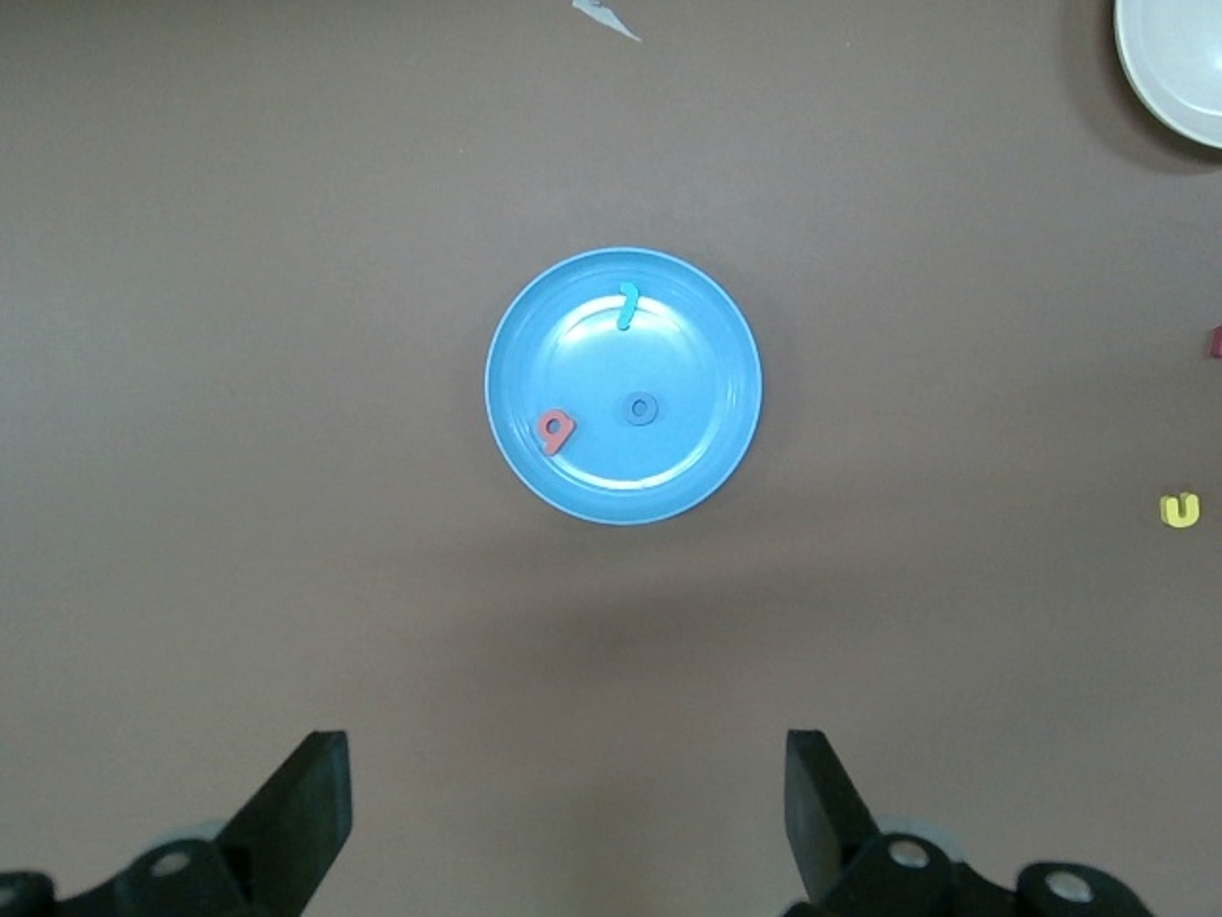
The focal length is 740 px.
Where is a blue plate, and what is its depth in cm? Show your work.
Position in the image: (621, 381)
Edge pixels: (485, 386), (760, 386)
Size in pixels = 760 - 485 = 275 px
Physical size ≈ 19.7 cm
Distance = focal length * physical size / size in pixels = 740 * 19.7 / 275 = 53.0 cm
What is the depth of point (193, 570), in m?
0.588
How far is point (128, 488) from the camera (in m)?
0.579
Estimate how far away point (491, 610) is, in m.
0.583
